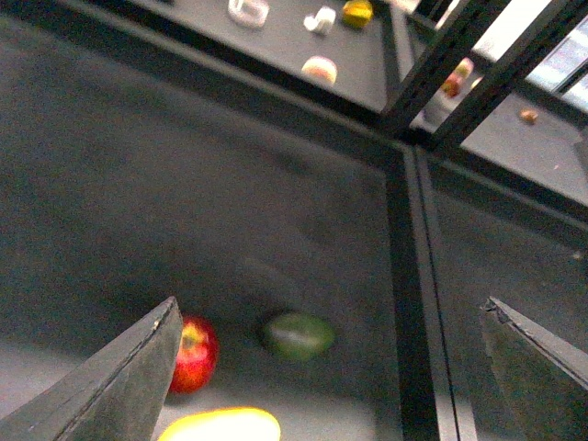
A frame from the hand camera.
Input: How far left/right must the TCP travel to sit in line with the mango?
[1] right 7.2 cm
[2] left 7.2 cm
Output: [2] left 7.2 cm
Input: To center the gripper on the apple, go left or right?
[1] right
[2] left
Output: [2] left
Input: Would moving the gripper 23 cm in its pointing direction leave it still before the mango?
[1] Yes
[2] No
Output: [2] No
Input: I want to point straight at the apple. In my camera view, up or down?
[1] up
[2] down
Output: [2] down
